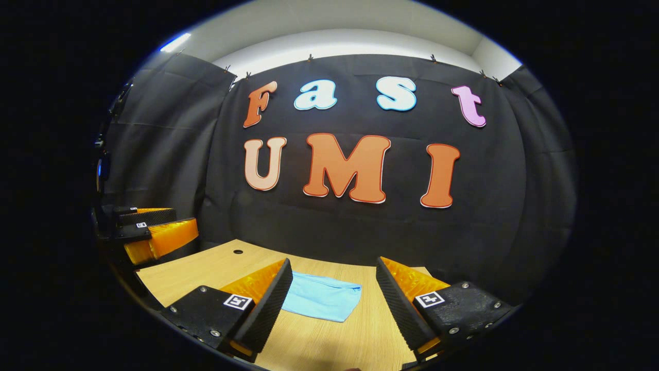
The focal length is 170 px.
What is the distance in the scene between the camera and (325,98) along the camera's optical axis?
0.66 m

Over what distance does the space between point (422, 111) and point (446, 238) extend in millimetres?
604

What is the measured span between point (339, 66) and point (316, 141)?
507 mm

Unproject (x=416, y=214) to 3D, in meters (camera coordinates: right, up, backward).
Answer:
(0.333, -0.108, -0.570)

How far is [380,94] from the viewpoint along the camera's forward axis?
58.9 centimetres

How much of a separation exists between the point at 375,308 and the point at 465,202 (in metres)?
0.56

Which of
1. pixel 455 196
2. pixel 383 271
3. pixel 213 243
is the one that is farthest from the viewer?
pixel 213 243

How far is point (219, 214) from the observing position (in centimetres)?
73.5

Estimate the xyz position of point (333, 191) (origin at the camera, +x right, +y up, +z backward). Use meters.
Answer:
(0.011, -0.010, -0.664)

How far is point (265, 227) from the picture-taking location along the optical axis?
2.486ft

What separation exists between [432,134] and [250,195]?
896mm

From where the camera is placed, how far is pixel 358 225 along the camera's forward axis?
642 mm

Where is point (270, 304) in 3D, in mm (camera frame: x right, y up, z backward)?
(-37, -80, -73)

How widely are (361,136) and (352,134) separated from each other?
35mm

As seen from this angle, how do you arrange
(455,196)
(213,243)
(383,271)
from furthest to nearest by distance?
(213,243) > (455,196) > (383,271)

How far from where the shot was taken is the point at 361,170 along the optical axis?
62.7cm

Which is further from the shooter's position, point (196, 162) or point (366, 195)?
point (196, 162)

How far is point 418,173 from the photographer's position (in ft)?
1.85

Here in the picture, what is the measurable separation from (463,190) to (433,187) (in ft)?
0.47

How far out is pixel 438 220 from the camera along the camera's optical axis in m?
0.54

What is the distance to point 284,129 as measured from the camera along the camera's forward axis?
2.354ft

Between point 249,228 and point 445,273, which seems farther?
point 249,228

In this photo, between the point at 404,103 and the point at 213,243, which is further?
the point at 213,243
